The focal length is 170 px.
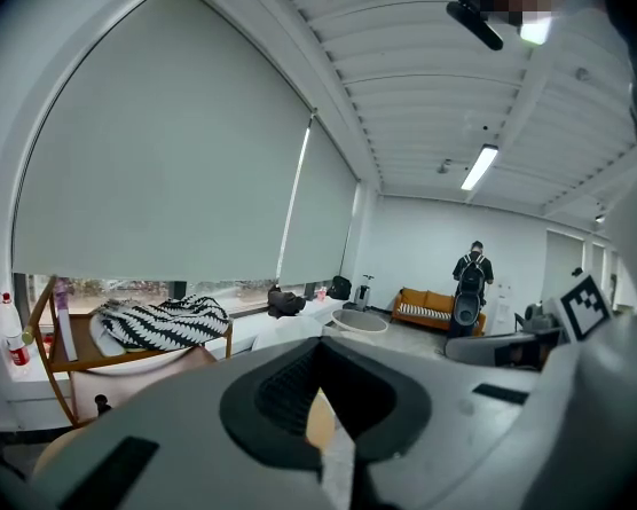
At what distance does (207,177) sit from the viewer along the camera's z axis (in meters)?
0.869

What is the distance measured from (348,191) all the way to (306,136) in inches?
55.66

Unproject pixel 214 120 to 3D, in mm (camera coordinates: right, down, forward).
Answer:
(-632, -823, 798)

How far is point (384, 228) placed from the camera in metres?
3.818

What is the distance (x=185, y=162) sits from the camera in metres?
0.732

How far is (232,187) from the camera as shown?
3.377ft

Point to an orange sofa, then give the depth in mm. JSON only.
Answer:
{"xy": [430, 304], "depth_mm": 3034}

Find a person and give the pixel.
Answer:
[471,282]

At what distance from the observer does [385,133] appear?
6.890 feet

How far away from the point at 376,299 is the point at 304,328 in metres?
2.771

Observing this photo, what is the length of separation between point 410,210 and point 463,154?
5.753ft

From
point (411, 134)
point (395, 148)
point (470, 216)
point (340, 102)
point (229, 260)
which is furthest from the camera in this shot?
point (470, 216)

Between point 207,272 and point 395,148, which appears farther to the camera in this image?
point 395,148

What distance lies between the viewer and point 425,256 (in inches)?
133.03

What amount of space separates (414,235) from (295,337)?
11.077 feet

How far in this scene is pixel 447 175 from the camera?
263.0cm

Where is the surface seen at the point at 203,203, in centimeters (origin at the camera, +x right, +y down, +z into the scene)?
(-67.9, -30.5, 88.3)

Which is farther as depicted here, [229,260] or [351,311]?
[351,311]

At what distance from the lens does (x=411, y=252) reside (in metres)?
3.517
